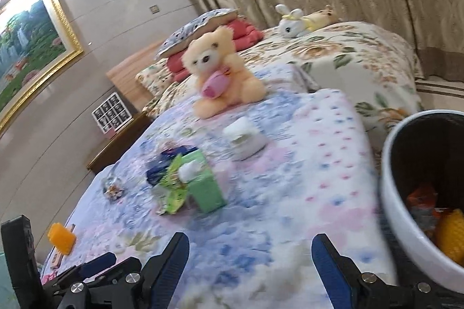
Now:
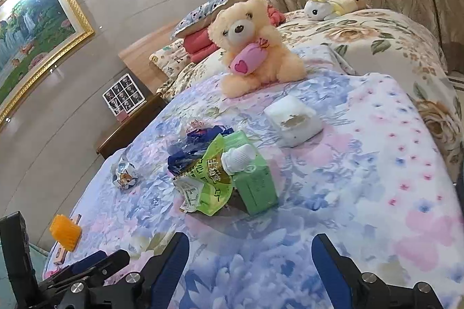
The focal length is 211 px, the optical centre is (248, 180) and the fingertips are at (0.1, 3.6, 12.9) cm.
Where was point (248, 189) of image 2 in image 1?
[199, 194]
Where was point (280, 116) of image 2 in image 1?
[231, 136]
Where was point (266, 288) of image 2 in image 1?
[209, 265]
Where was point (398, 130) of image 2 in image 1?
[329, 140]
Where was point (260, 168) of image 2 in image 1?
[206, 177]
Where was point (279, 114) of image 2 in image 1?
[231, 134]
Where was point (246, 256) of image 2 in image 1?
[198, 243]
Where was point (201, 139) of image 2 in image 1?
[171, 156]
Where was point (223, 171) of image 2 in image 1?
[180, 180]
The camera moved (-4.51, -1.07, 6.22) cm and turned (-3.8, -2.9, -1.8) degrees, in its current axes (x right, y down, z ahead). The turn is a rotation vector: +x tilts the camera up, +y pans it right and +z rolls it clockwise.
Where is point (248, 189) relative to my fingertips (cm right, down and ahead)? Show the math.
Match in image 1: (199, 194)
Lens distortion: small
Corrected for the turn = (199, 194) rotated by (3.8, 2.9, 1.8) degrees = (210, 179)
Shift in x = 210 - 248 = -38 px
Pixels from centre = 210 - 248 = -38 px
Depth = (focal length × move right - pixels from centre × move ahead) / shift = (211 × (-4.51) - (-38) × 6.22) / (-38) = (-951.61 - (-236.36)) / (-38) = -715.25 / (-38) = 18.8 cm
Right of the camera = (x - centre x) × depth / focal length = (248 - 248) × 18.8 / 211 = 0.0 cm
Down from the camera = (y - centre y) × depth / focal length = (189 - 180) × 18.8 / 211 = 0.8 cm
From the fingertips = (right, down, depth) - fingertips = (0.0, 0.8, 18.8) - (0.1, 3.6, 12.9) = (-0.1, -2.8, 5.9) cm
If I closed now, would that point be between the fingertips? no
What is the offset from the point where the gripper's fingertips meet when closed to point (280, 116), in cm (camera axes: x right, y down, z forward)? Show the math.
Match in image 1: (231, 136)
Lens distortion: small
Corrected for the turn = (231, 136) rotated by (3.8, 2.9, 1.8) degrees = (243, 121)
Shift in x = 243 - 280 = -37 px
Pixels from centre = 243 - 248 = -5 px
Depth = (focal length × move right - pixels from centre × move ahead) / shift = (211 × (-4.51) - (-5) × 6.22) / (-37) = (-951.61 - (-31.1)) / (-37) = -920.51 / (-37) = 24.9 cm
Right of the camera ≈ 3.9 cm
Down from the camera ≈ -7.9 cm
From the fingertips = (right, down, depth) - fingertips = (3.9, -7.9, 24.9) - (0.1, 3.6, 12.9) = (3.8, -11.5, 12.0) cm
If I closed now, would that point be between the fingertips? no
